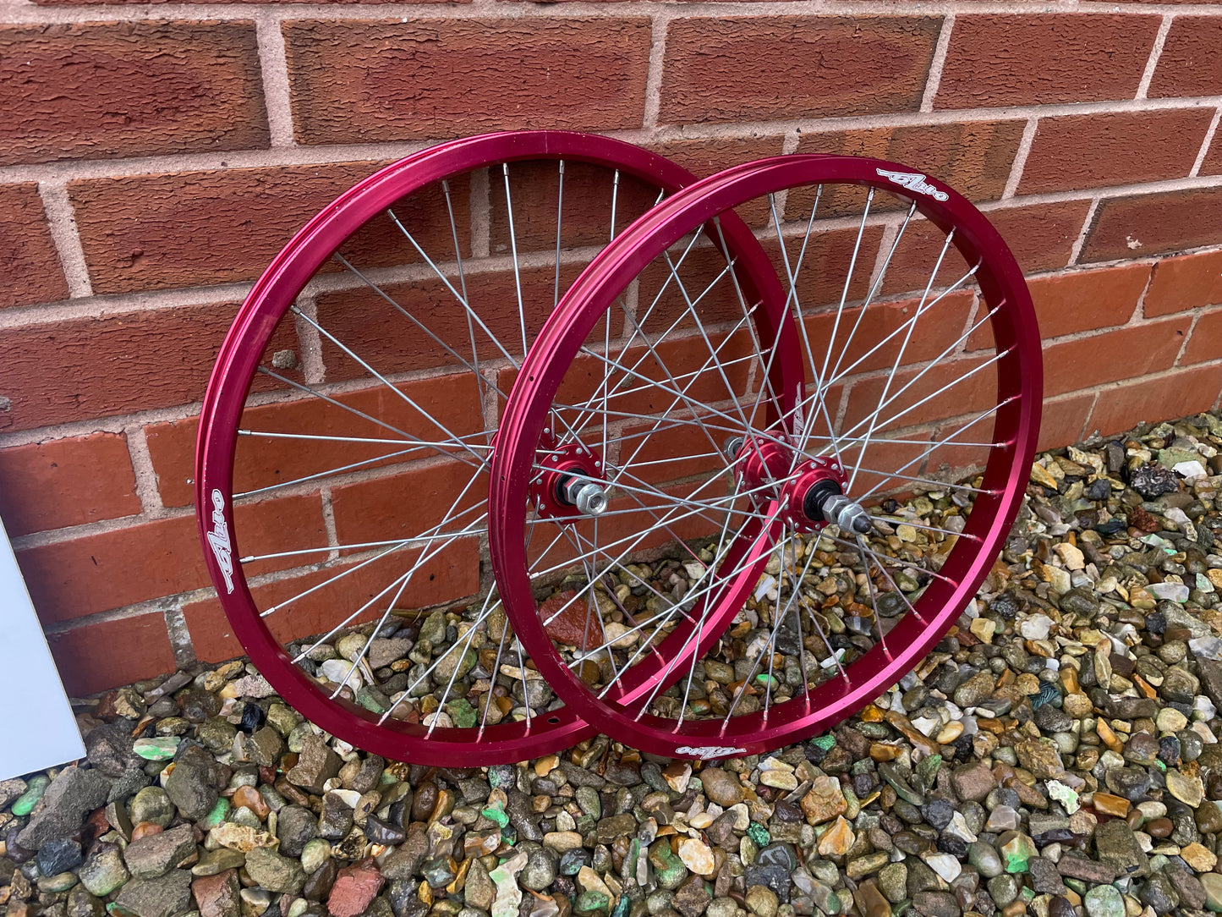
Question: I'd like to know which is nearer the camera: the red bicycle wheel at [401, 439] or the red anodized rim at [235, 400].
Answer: the red anodized rim

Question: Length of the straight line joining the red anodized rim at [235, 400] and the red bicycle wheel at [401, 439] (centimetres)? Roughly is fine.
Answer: 17 cm

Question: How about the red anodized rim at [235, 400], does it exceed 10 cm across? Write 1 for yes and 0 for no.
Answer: 1

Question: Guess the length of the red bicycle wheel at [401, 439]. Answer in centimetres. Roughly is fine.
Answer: 40 cm

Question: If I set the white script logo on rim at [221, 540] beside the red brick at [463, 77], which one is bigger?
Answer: the red brick

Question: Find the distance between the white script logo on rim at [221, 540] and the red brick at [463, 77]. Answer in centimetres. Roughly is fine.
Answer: 30 cm

